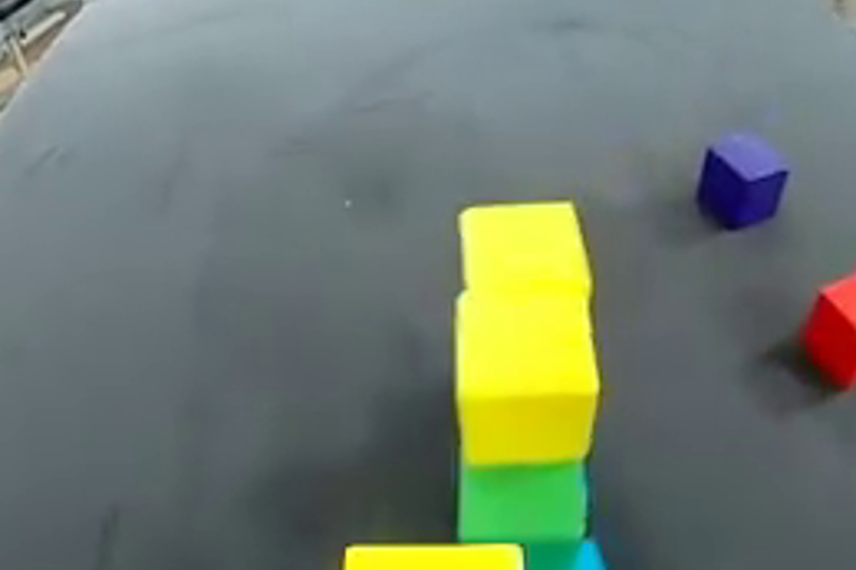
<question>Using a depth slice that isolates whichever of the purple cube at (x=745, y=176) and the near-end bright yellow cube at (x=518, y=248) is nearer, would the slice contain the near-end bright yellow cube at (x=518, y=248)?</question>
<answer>yes</answer>
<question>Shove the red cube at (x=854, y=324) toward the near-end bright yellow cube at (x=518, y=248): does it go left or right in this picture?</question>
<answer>left</answer>
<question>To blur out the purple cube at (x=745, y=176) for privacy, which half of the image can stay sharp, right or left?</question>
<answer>left</answer>
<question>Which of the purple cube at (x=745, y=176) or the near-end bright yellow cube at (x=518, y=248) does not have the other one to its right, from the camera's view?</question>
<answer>the purple cube</answer>
